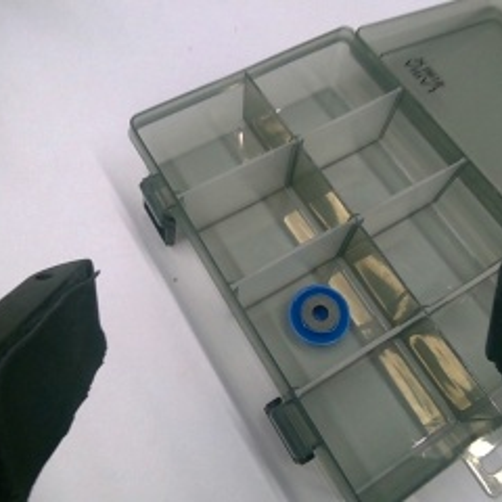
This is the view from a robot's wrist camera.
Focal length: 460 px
Determine the physical width of the small round blue wheel at (318, 308). Tell me briefly.
Answer:
The width of the small round blue wheel at (318, 308) is 2.8cm.
What's the distance to the small round blue wheel at (318, 308) from the camera position? Tell me briefly.
Answer:
In camera coordinates, the small round blue wheel at (318, 308) has a depth of 22.1cm.
